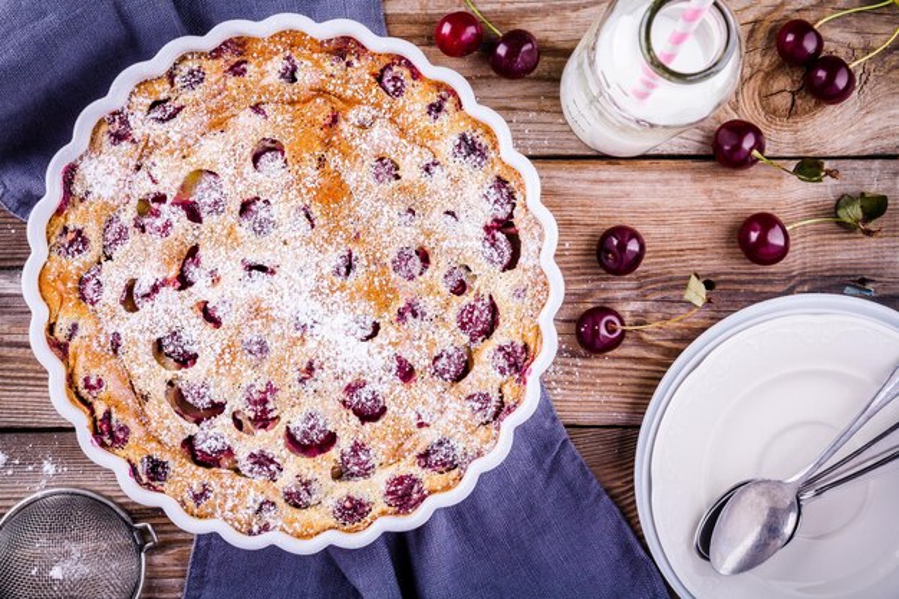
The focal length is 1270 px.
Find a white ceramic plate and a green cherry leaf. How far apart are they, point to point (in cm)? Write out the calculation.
White ceramic plate: at (82, 144), depth ≈ 60.0 cm
Green cherry leaf: at (860, 210), depth ≈ 67.0 cm
Offset in the image plane ≈ 39.0 cm
Depth offset = 67.0 - 60.0 = 7.0 cm
Straight-line distance = √(offset in the image plane² + depth offset²) = √(39.0² + 7.0²) = 39.6 cm
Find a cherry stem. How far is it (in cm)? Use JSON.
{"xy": [662, 322], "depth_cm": 67.6}
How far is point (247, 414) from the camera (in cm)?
60.9
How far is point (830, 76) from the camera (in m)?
0.663
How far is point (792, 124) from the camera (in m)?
0.680
